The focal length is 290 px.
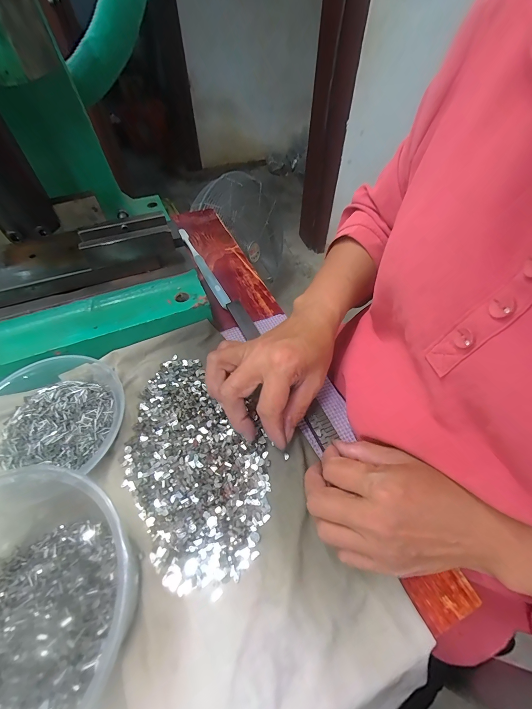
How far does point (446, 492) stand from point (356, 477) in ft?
0.172

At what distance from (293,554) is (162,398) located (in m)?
0.170

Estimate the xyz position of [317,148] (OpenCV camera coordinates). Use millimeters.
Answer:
(242, -968, 1380)

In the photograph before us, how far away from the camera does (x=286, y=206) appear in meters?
2.038

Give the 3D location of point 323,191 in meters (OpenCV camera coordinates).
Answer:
(0.292, -0.833, 1.504)

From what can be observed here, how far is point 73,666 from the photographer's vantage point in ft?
0.565

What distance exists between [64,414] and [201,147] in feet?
8.893

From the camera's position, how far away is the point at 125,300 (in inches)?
12.17

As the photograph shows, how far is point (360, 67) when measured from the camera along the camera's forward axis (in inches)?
42.88

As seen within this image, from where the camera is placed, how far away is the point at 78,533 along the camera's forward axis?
22.5 centimetres

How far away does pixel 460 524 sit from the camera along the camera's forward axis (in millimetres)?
177

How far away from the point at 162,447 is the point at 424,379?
213 mm

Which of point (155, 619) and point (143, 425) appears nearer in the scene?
point (155, 619)

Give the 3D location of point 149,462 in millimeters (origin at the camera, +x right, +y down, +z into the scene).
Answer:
(-98, 90, 246)

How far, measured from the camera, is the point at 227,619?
0.640 ft

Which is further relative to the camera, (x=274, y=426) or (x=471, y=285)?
(x=274, y=426)

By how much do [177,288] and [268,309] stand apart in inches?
4.74

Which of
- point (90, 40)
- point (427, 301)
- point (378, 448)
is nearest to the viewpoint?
point (427, 301)

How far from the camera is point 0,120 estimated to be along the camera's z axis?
21.1 centimetres

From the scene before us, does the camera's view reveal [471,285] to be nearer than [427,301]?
Yes

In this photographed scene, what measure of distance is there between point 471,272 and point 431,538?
16.0 centimetres

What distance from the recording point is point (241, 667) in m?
0.182

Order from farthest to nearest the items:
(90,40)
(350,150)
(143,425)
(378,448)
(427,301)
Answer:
(350,150), (90,40), (143,425), (378,448), (427,301)
